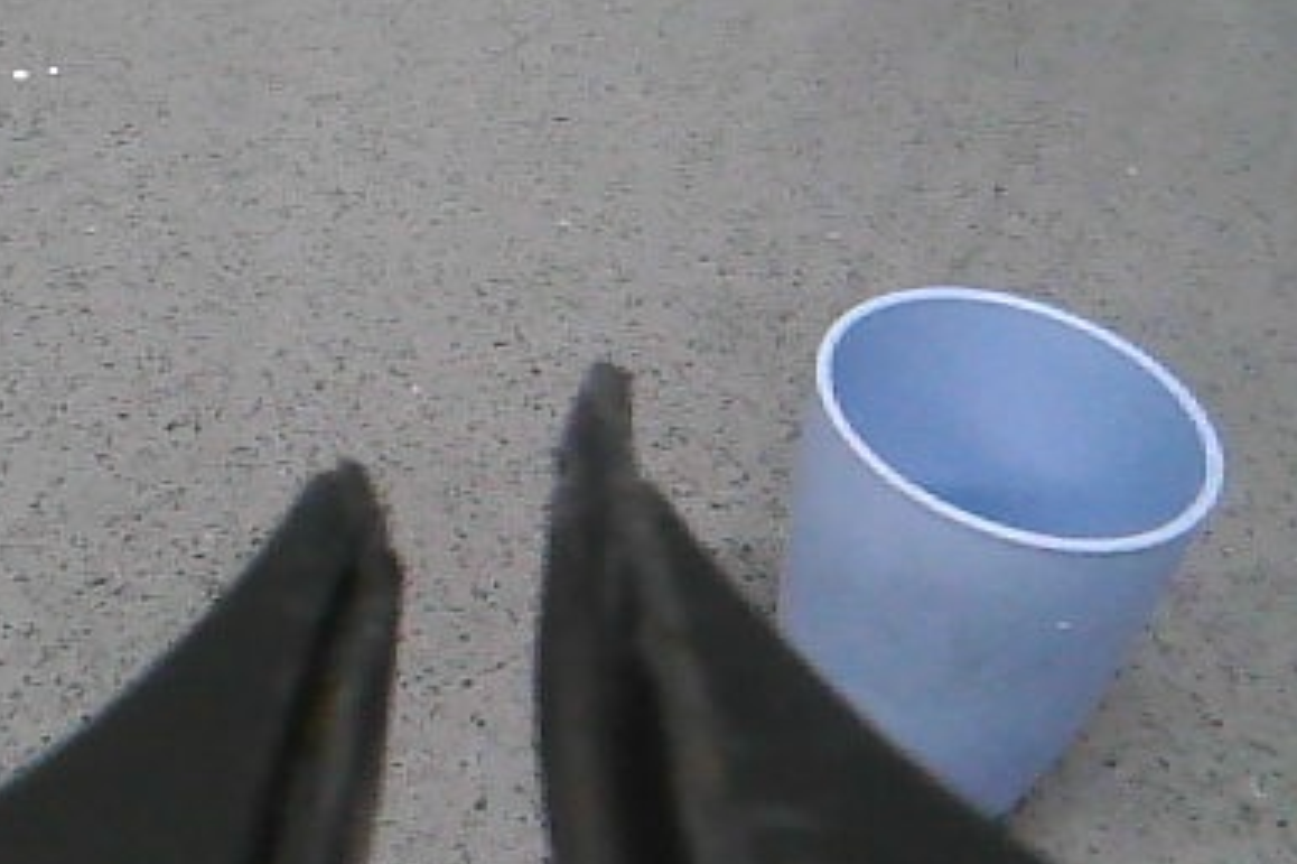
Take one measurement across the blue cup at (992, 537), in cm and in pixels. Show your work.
True span ≈ 7.2 cm
Endpoints: (808, 421), (1141, 631)
Span in pixels = √((1141 - 808)² + (631 - 421)²) = 394 px
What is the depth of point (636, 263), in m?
0.546
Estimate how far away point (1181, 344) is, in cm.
53.9
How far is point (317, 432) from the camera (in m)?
0.459
